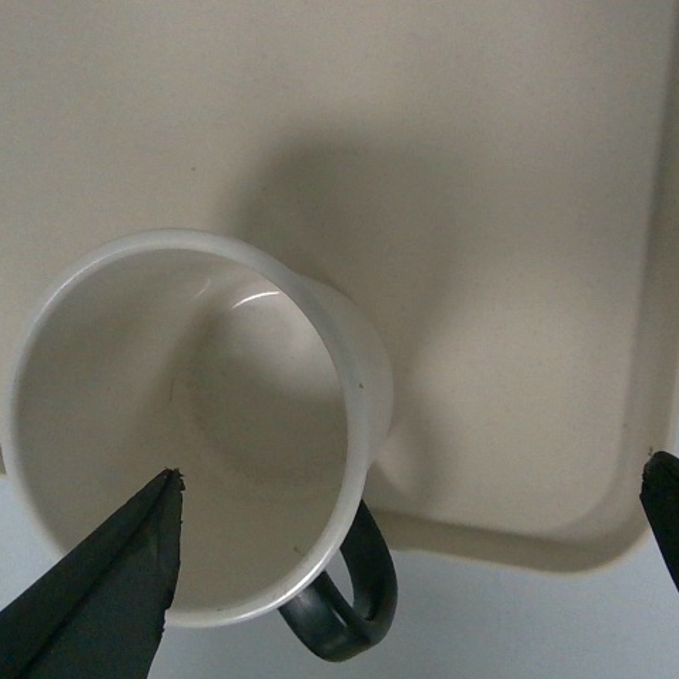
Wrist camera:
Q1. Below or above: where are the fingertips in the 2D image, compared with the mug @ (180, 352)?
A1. below

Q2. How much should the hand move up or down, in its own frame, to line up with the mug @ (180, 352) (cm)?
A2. down by 3.9 cm

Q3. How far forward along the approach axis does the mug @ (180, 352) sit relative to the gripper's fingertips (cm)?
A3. 10.7 cm

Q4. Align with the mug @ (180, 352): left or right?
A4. left

